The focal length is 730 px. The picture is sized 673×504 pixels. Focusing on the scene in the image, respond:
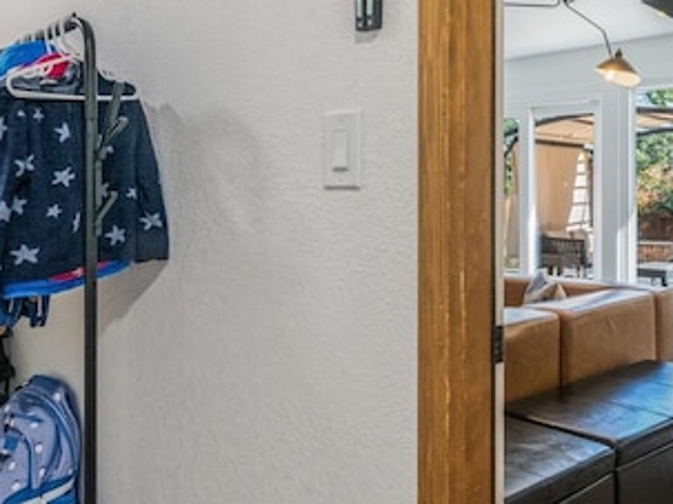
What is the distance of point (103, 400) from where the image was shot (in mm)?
2023

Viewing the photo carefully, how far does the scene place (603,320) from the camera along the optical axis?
3331 mm

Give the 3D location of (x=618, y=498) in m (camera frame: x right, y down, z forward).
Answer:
(0.88, 0.77, 2.51)

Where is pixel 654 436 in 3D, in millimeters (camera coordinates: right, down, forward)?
(1058, 608, 2663)

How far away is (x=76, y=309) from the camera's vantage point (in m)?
2.08

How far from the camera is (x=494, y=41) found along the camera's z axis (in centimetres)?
119

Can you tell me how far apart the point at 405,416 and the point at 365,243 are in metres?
0.29

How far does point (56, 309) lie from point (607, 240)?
18.0 feet

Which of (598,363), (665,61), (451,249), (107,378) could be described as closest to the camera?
(451,249)

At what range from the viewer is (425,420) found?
1201 millimetres

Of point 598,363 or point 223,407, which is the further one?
point 598,363

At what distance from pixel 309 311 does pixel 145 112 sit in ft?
2.47

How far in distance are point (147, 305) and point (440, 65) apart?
1.05 metres

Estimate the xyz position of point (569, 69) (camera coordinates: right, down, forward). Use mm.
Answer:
(2097, -1673, 6727)

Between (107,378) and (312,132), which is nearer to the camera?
(312,132)

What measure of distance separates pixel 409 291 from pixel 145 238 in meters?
0.72

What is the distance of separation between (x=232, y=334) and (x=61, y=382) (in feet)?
2.62

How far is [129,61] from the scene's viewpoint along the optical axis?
185cm

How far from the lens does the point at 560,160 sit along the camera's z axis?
719 centimetres

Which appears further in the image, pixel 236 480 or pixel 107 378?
pixel 107 378

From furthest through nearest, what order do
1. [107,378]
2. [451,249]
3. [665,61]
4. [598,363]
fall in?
1. [665,61]
2. [598,363]
3. [107,378]
4. [451,249]

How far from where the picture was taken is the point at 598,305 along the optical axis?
3.37 m

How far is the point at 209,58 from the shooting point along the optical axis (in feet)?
5.25
